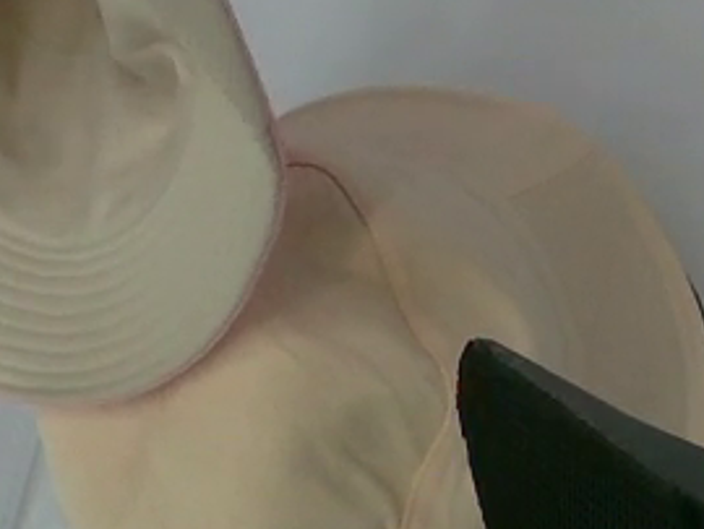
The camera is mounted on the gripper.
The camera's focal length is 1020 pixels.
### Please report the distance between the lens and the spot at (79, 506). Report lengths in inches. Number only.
13

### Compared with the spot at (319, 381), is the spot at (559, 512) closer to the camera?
Yes.

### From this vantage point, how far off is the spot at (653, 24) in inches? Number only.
24

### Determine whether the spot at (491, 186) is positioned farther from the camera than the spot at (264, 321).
Yes.

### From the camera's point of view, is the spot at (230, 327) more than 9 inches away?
Yes.

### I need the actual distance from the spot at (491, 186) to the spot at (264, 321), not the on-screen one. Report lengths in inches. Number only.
5

